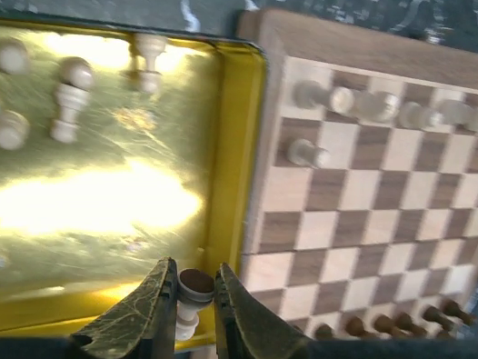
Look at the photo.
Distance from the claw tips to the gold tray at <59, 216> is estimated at 107 mm.
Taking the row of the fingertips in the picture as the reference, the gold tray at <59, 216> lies above it.
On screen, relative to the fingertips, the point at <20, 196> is higher.
